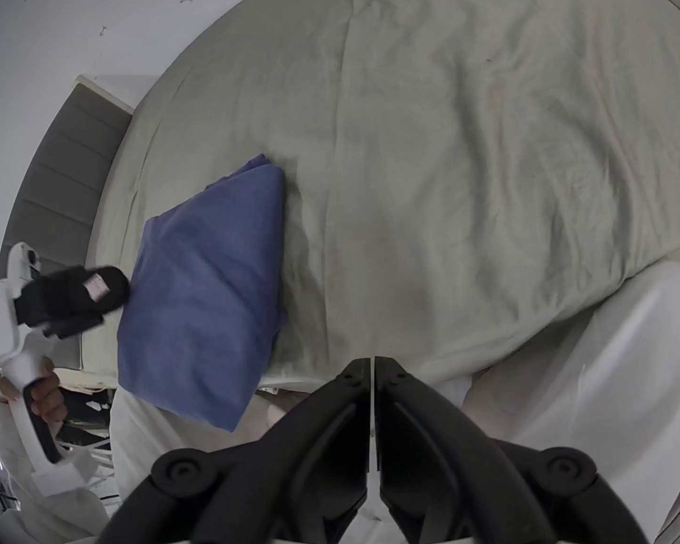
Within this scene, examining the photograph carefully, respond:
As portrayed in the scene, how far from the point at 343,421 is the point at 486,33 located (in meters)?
0.30

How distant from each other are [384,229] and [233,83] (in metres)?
0.36

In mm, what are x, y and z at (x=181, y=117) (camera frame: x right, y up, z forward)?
(-316, 286, 406)

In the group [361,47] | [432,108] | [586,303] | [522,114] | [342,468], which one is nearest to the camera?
[342,468]

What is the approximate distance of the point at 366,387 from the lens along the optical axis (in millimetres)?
86

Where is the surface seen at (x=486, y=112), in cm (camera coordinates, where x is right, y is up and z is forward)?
(10.1, 11.2, 14.8)

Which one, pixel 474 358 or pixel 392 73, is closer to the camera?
pixel 474 358

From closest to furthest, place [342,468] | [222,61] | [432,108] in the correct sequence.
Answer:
[342,468] → [432,108] → [222,61]

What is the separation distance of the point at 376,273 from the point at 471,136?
0.11 meters

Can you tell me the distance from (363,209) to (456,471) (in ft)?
0.53

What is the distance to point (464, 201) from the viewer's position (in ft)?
0.49

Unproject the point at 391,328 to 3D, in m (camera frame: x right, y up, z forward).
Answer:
(0.031, -0.035, 0.162)

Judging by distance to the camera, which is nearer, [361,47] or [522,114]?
[522,114]

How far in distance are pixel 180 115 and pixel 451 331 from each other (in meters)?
0.58

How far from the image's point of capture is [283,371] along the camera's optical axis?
0.20 meters

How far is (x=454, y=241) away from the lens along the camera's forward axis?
150mm

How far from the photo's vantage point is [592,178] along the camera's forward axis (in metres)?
0.11

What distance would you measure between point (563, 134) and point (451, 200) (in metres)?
0.10

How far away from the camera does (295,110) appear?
0.24 m

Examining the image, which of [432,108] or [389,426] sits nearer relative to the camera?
[389,426]

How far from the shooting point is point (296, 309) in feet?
0.65

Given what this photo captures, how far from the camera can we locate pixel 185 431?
313 millimetres

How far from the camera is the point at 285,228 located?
21.2cm
